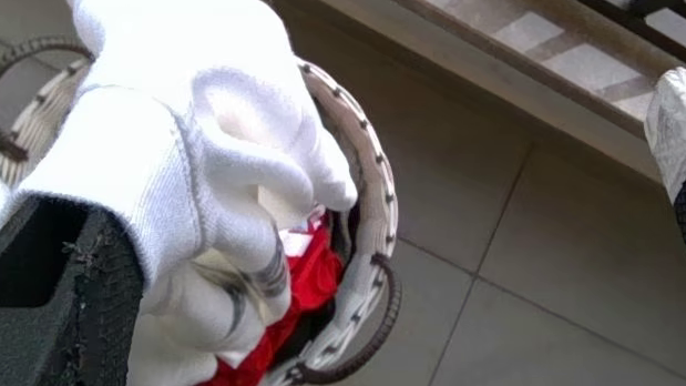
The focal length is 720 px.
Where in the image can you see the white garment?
[177,103]

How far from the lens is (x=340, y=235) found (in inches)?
31.16

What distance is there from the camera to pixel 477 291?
1160mm

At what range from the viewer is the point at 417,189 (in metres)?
1.139

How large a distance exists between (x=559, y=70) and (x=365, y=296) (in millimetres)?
384

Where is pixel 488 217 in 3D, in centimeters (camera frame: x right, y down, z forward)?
(23.3, 3.8, 116.0)

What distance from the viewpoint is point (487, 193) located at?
3.807ft

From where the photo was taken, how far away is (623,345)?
1211 mm

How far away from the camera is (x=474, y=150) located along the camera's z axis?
3.800 ft

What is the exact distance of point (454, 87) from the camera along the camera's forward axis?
113.0cm

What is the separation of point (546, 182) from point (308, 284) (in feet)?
1.983

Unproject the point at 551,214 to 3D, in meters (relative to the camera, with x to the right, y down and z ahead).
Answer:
(0.342, 0.034, 1.182)

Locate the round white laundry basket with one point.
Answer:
[371,203]

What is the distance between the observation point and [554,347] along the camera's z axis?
118.5cm

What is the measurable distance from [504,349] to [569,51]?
51.5 cm
